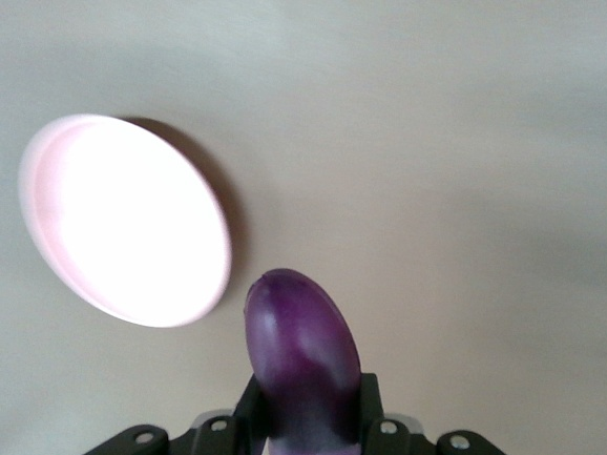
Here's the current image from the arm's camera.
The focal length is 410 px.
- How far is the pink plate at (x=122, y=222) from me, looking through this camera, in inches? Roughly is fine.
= 15
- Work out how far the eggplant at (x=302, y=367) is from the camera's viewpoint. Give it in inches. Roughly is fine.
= 5
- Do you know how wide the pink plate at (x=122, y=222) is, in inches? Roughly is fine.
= 8
